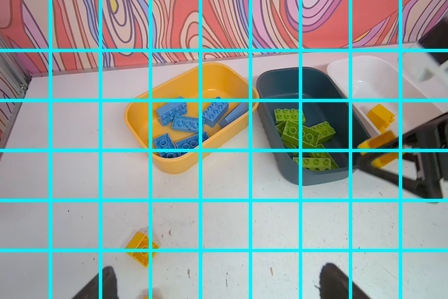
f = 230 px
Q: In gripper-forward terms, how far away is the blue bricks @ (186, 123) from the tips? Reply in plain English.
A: 38.8 cm forward.
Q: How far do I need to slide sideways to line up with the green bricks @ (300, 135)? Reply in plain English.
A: It's 16.5 cm to the right.
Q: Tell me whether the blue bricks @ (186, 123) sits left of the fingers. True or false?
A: True
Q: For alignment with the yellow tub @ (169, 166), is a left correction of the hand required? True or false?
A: True
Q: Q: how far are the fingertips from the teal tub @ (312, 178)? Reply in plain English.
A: roughly 32.6 cm
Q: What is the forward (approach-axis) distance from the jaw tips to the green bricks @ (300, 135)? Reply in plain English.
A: Still 33.8 cm.
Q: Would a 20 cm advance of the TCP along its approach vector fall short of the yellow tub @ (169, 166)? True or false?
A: True
